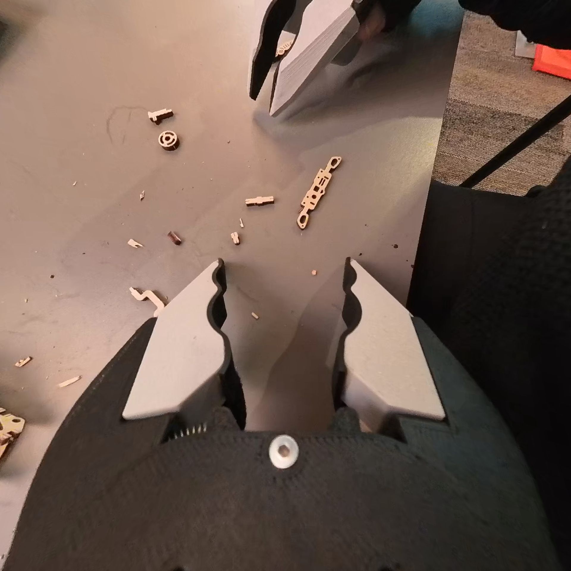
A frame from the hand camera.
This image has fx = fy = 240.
Prompt: How far is the surface at (9, 417) from me, looking through this camera in cm?
Response: 13.2 cm.

Prompt: Please report the distance between the lens and the surface at (18, 378). [cm]
Response: Approximately 14.1 cm.

Prompt: What's the camera's distance to the surface at (523, 234) in cm?
Response: 12.6 cm, roughly.

Prompt: In this photo, does the surface at (357, 21) lie less than 7.4 cm from the point the shot was taken from?
Response: No

Prompt: Please tell me the depth of the surface at (57, 488) as seen from the camera. [cm]
Response: I'd estimate 4.7 cm.

Prompt: For this image, determine the depth of the surface at (1, 170). [cm]
Response: That's 16.4 cm.

Prompt: Distance, the surface at (357, 21) to the surface at (9, 417) in cm?
Response: It's about 27.9 cm.

Prompt: How far is the surface at (226, 194) from where the picture was taken in cm?
Response: Somewhere near 16.2 cm.

